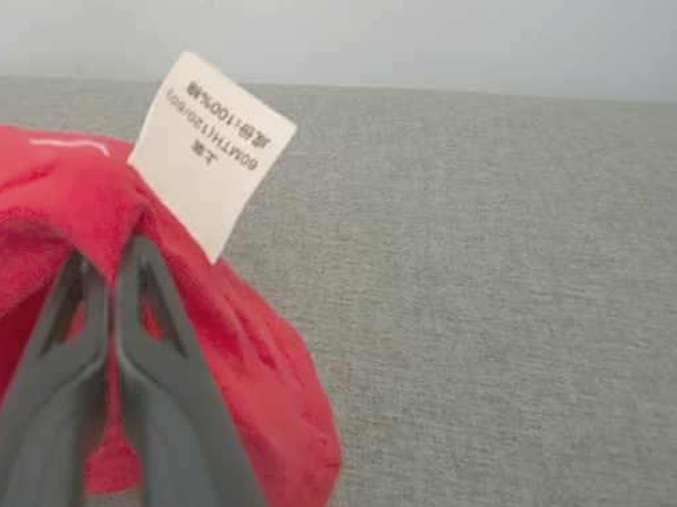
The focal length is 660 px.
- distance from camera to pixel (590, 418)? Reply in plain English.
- Estimated at 20.5cm.
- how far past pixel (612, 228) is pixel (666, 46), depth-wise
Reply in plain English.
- Around 23.9cm deeper.
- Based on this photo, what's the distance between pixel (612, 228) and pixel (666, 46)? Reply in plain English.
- Looks like 29.7cm.
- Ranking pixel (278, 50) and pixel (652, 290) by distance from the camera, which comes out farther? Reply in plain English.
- It would be pixel (278, 50).
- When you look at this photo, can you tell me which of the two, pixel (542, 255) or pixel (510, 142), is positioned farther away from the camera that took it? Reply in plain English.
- Pixel (510, 142) is further away.
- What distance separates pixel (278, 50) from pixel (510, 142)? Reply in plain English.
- It's about 24.8cm.
